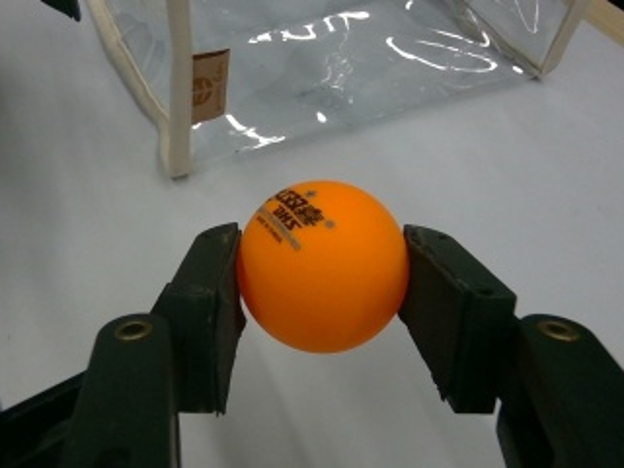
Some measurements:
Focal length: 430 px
Input: How far should the jaws open to grab the orange ball? Round it. Spell it out.
Output: Three centimetres
Input: Which object lies further away from the lens, the orange ball or the bag?
Output: The bag
